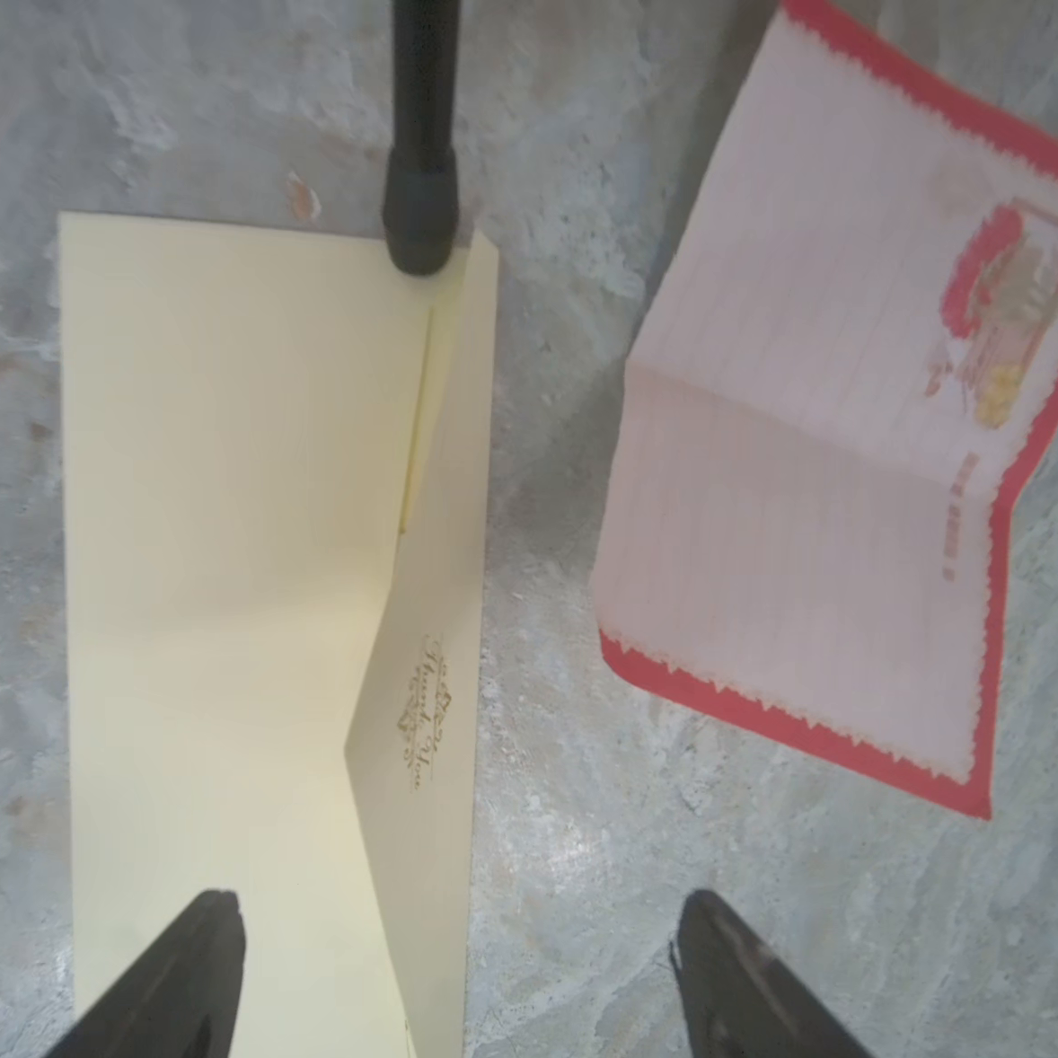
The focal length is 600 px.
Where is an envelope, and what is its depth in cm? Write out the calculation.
Pixel: (233, 579)
Edge pixels: (67, 641), (479, 659)
Size in the image = sqrt((479 - 67)^2 + (659 - 641)^2) = 412 px
Actual size: about 11.2 cm
Distance = focal length * actual size / size in the image = 600 * 11.2 / 412 = 16.3 cm
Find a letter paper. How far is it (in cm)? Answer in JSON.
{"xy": [803, 448], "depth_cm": 17.6}
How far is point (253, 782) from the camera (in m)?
0.17
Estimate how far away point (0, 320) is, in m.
0.15
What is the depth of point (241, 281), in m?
0.16
